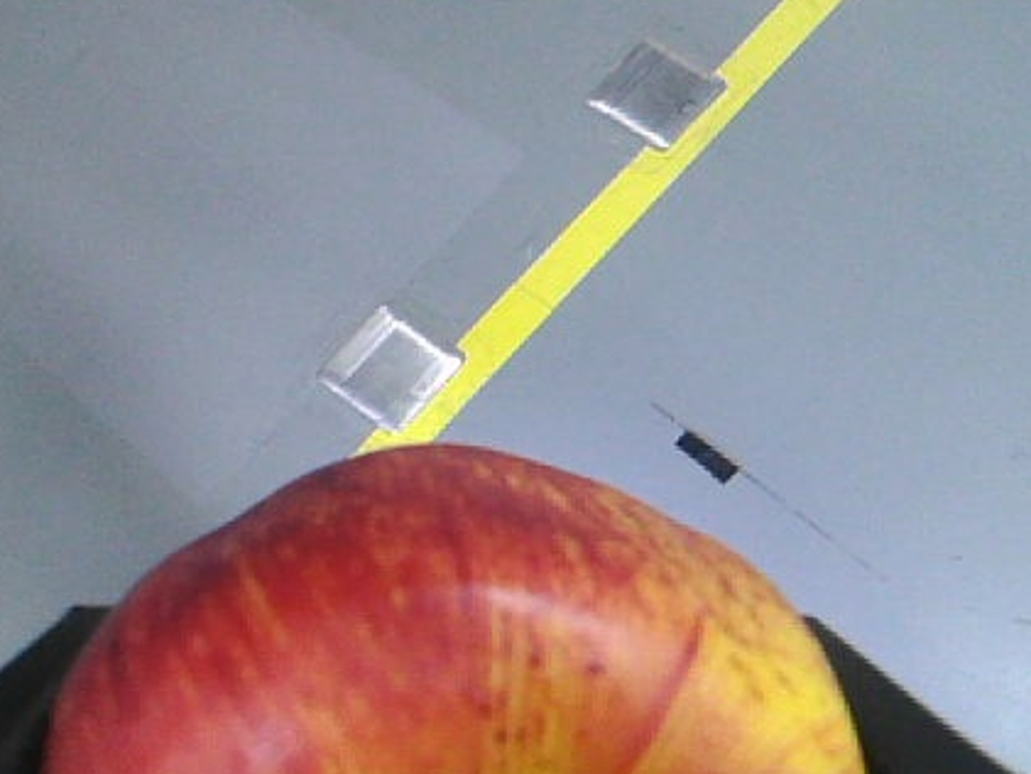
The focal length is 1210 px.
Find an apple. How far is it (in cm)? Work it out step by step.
Position in the image: (456, 740)
Edge pixels: (50, 734), (853, 734)
Size in the image = 853 - 50 = 803 px
Physical size ≈ 6.2 cm
Depth = focal length × physical size / size in the image = 1210 × 6.2 / 803 = 9.3 cm
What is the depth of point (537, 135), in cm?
141.4
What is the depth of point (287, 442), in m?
1.28
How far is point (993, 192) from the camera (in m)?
1.30
